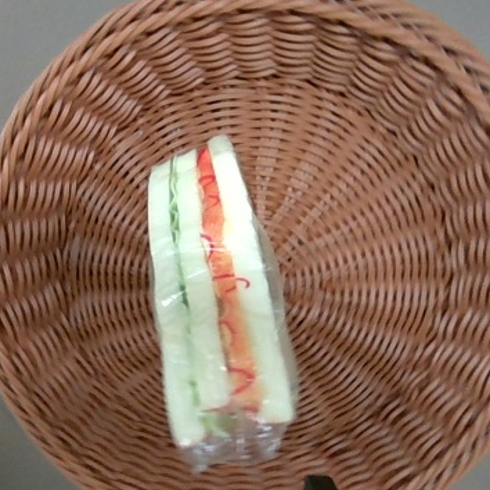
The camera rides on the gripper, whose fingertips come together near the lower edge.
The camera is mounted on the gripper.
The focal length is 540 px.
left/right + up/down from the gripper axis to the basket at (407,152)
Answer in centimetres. The in-plane displacement from the gripper axis to the basket at (407,152) amounts to 12.9 centimetres right and 11.5 centimetres up.
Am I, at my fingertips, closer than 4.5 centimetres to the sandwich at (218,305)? No
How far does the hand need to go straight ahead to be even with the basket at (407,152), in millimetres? About 140 millimetres.
